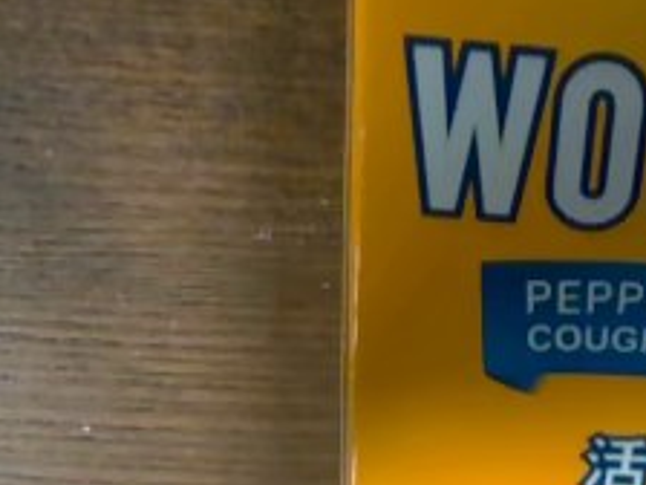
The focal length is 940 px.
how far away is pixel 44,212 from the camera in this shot Roughly 12.9 centimetres
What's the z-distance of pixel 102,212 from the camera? Roughly 12.8 centimetres
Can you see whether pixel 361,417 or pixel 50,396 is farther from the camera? Pixel 50,396
